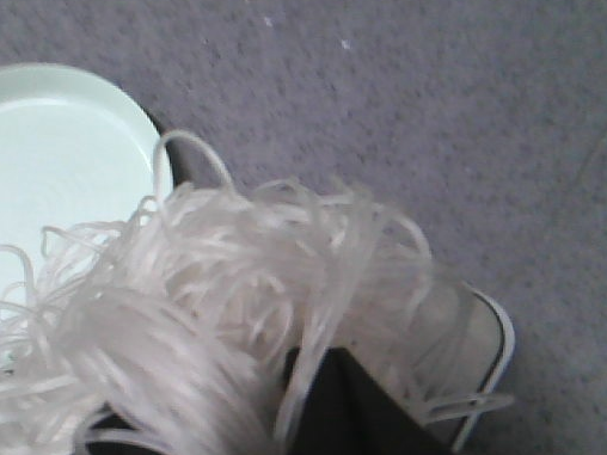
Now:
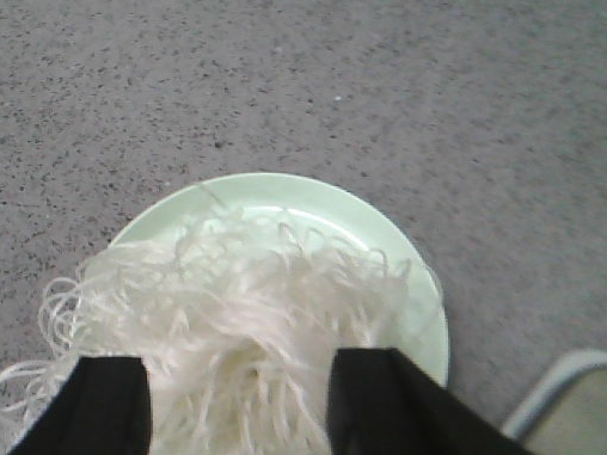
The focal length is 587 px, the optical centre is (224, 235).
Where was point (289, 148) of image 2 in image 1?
[48, 48]
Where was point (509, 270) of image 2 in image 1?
[229, 128]
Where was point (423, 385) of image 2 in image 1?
on the gripper
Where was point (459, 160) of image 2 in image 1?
[193, 41]
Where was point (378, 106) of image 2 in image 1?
[125, 1]
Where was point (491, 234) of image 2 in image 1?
[216, 100]
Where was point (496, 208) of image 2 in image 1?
[221, 78]
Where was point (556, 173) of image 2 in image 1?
[272, 43]
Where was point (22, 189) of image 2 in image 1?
out of view
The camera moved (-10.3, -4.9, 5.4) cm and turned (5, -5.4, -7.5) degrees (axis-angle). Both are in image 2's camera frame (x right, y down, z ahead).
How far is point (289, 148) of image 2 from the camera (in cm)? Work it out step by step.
Match in image 1: (48, 48)
Lens distortion: small
Corrected for the turn = (48, 48) rotated by (-5, 5.4, 7.5) degrees = (131, 90)
Shift in x = 131 - 289 = -158 px
Pixels from centre = 131 - 224 = -93 px
Depth = (focal length * move right - pixels from centre * move ahead) / shift = (587 * (-10.3) - (-93) * 5.4) / (-158) = (-6046.1 - (-502.2)) / (-158) = -5543.9 / (-158) = 35.1 cm
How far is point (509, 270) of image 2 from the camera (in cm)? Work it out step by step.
Match in image 1: (229, 128)
Lens distortion: small
Corrected for the turn = (229, 128) rotated by (-5, 5.4, 7.5) degrees = (295, 185)
Shift in x = 295 - 509 = -214 px
Pixels from centre = 295 - 224 = 71 px
Depth = (focal length * move right - pixels from centre * move ahead) / shift = (587 * (-10.3) - 71 * 5.4) / (-214) = (-6046.1 - 383.4) / (-214) = -6429.5 / (-214) = 30.0 cm
